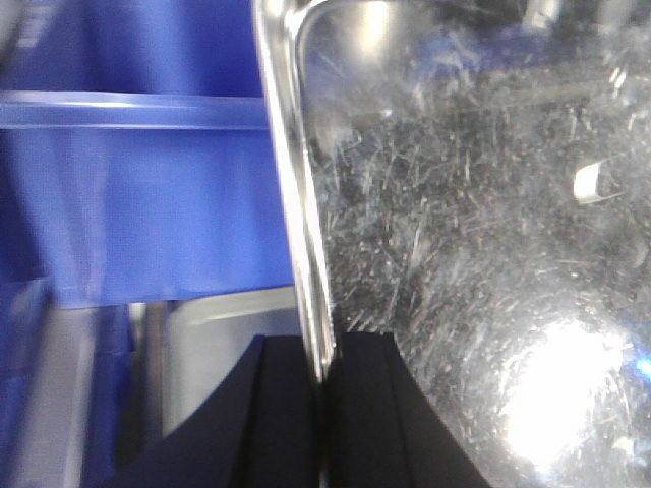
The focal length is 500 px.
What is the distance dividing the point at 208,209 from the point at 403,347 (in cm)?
23.8

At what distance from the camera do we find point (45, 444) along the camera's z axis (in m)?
0.30

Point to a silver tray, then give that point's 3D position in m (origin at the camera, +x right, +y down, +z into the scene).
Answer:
(468, 254), at (0.045, 0.009, 0.148)

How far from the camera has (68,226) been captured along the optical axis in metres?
0.33

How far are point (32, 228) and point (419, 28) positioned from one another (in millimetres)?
276

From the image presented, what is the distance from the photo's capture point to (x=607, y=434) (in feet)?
0.49

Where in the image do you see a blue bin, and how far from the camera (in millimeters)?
[153, 203], 334 millimeters

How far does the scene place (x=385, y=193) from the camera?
0.14 meters

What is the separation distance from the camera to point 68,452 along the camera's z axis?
30.1 centimetres

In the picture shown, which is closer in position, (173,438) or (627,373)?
(173,438)

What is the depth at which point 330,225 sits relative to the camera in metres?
0.14

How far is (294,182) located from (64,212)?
23.7 cm

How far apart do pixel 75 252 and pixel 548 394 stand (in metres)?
0.30

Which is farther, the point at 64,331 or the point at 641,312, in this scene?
the point at 64,331

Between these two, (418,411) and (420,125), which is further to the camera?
(420,125)

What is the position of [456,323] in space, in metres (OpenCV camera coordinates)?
(0.041, 0.029, 0.144)

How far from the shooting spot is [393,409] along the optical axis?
0.08 m

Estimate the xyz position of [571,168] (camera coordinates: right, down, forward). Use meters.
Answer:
(0.082, -0.017, 0.162)

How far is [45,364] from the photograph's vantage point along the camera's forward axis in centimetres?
34.2
